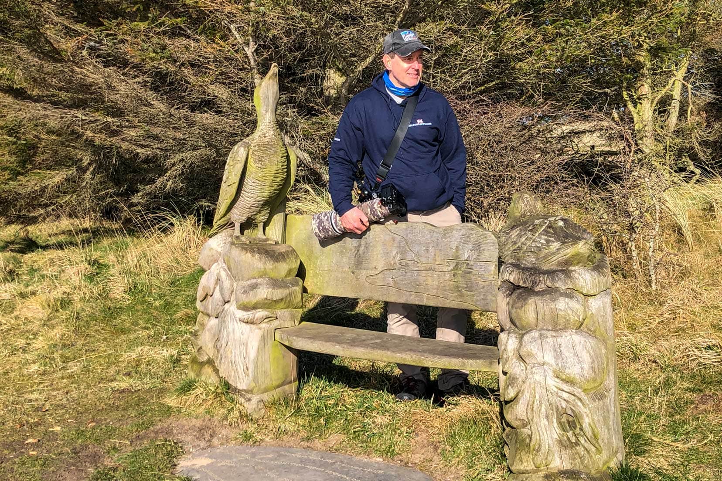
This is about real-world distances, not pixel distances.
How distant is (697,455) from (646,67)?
16.9 ft

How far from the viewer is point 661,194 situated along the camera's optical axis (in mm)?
5406

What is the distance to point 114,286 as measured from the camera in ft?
20.2

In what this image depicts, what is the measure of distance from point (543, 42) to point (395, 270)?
436cm

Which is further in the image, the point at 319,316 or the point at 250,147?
the point at 319,316

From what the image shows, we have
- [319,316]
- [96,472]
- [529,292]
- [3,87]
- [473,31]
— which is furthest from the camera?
[3,87]

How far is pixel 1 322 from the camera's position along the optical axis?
17.9 ft

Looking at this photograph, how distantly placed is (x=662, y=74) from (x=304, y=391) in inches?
241

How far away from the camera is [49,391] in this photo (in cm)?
424

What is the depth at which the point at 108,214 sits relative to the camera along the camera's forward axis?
385 inches

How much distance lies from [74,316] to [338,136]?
3396 millimetres

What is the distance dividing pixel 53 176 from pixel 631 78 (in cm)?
740

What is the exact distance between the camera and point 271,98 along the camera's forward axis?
144 inches

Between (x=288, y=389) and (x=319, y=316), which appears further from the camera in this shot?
(x=319, y=316)

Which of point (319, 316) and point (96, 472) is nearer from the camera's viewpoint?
point (96, 472)

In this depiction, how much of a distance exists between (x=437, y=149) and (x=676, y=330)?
8.02 ft

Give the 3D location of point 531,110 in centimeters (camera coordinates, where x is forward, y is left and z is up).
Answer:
(645, -185, 141)

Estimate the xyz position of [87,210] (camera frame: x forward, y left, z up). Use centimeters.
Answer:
(879, 403, 45)

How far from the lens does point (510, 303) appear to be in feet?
8.48

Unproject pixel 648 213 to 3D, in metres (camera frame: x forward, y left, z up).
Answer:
(5.33, -2.57, 0.24)

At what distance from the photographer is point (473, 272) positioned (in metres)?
3.15

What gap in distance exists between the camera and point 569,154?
6.68 metres

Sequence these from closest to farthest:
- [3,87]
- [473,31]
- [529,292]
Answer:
[529,292]
[473,31]
[3,87]
